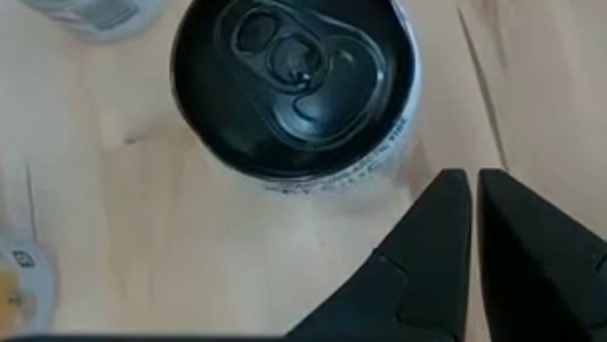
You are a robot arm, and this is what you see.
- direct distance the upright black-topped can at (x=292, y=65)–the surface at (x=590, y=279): 9.6 cm
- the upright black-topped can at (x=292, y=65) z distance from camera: 14.9 cm
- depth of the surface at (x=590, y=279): 6.6 cm
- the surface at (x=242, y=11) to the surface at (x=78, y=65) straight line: 19.5 cm
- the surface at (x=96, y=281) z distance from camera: 31.1 cm
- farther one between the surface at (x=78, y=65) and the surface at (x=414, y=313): The surface at (x=78, y=65)
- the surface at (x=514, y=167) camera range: 28.6 cm
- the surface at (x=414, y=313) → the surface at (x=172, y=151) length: 26.0 cm
